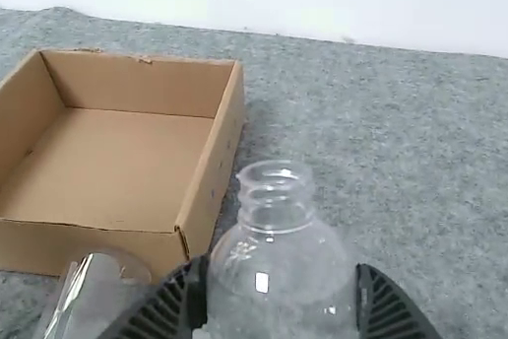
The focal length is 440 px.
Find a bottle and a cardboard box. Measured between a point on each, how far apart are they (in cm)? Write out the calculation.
Bottle: pixel (282, 327), depth ≈ 12.3 cm
Cardboard box: pixel (94, 150), depth ≈ 32.7 cm
Offset across the image ≈ 15.1 cm
Depth offset = 32.7 - 12.3 = 20.4 cm
Total distance = sqrt(offset across the image^2 + depth offset^2) = sqrt(15.1^2 + 20.4^2) = 25.4 cm
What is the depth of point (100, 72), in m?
0.333
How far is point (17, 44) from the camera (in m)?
0.429
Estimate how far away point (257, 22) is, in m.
0.446
